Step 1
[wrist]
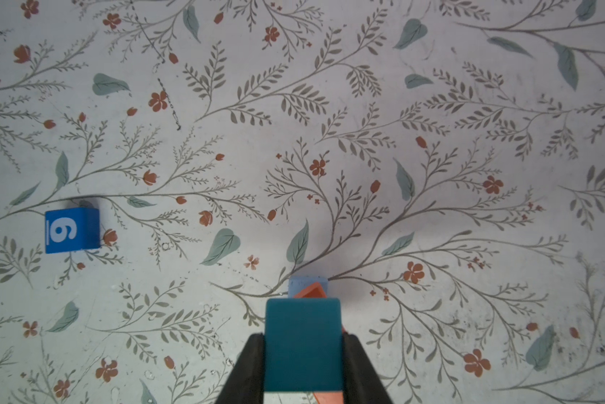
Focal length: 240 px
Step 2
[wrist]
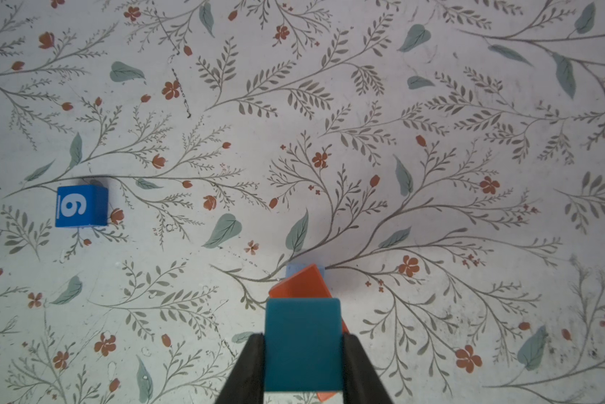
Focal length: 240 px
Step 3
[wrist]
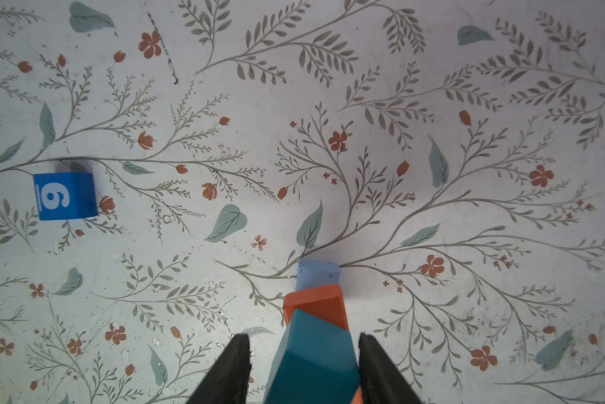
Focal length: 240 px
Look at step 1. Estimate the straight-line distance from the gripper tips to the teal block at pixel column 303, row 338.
10 mm
